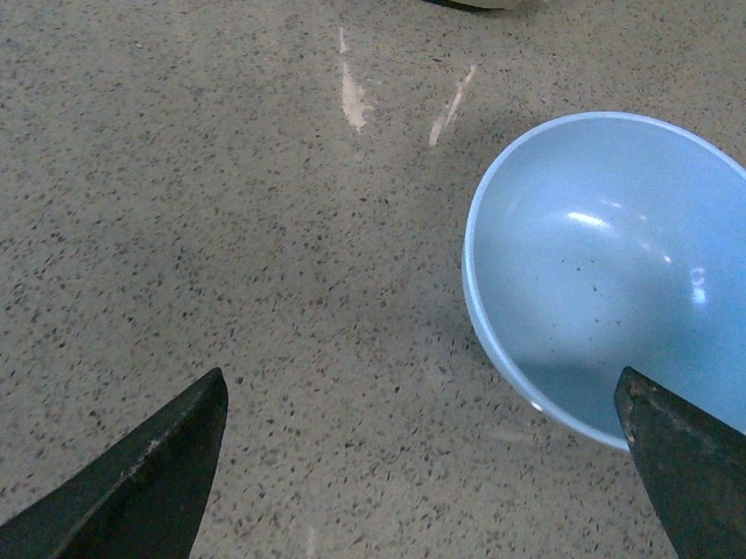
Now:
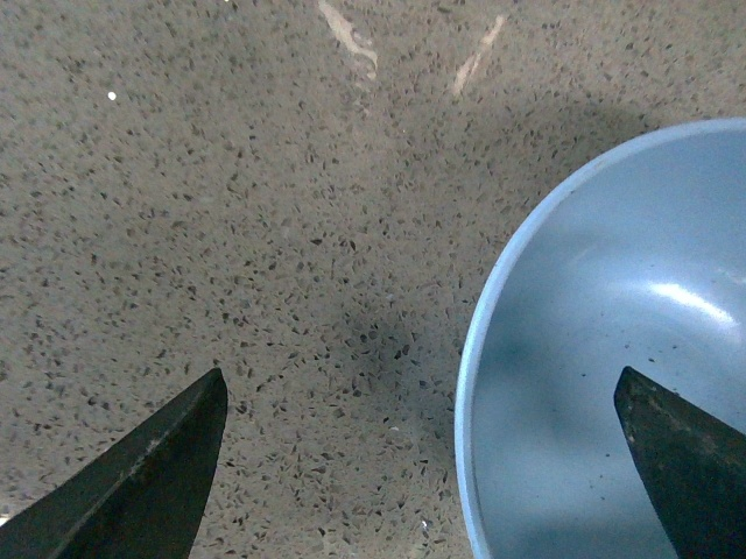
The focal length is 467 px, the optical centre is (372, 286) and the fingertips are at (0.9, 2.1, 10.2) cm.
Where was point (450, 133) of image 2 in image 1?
[445, 134]
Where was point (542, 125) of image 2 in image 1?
[503, 130]
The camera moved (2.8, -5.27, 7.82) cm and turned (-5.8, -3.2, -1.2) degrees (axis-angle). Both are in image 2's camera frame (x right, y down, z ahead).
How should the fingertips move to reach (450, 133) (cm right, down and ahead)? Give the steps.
Same point in image 1: (445, 134)
Lens distortion: small
Without the rotation = (445, 134) rotated by (5.8, 3.2, 1.2) degrees = (479, 80)
Parallax in y = 80 - 133 = -53 px
Pixels from centre = 80 - 286 = -206 px
Depth = (focal length · move down - pixels from centre · move ahead) / parallax = (467 · (-5.27) - (-206) · 7.82) / (-53) = (-2461.09 - (-1610.92)) / (-53) = -850.17 / (-53) = 16.0 cm
Right of the camera = (x - centre x) · depth / focal length = (450 - 372) · 16.0 / 467 = 2.7 cm
Down from the camera = (y - centre y) · depth / focal length = (133 - 286) · 16.0 / 467 = -5.2 cm
From the fingertips = (right, down, depth) - fingertips = (2.7, -5.2, 16.0) - (0.9, 2.1, 10.2) = (1.8, -7.3, 5.8) cm
Between the fingers? no
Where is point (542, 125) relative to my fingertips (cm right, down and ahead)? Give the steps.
Same point in image 1: (503, 130)
Lens distortion: small
Without the rotation = (503, 130) rotated by (5.8, 3.2, 1.2) degrees = (542, 75)
Parallax in y = 75 - 125 = -50 px
Pixels from centre = 75 - 286 = -211 px
Depth = (focal length · move down - pixels from centre · move ahead) / parallax = (467 · (-5.27) - (-211) · 7.82) / (-50) = (-2461.09 - (-1650.02)) / (-50) = -811.07 / (-50) = 16.2 cm
Right of the camera = (x - centre x) · depth / focal length = (542 - 372) · 16.2 / 467 = 5.9 cm
Down from the camera = (y - centre y) · depth / focal length = (125 - 286) · 16.2 / 467 = -5.6 cm
From the fingertips = (right, down, depth) - fingertips = (5.9, -5.6, 16.2) - (0.9, 2.1, 10.2) = (5.0, -7.7, 6.0) cm
Between the fingers? no
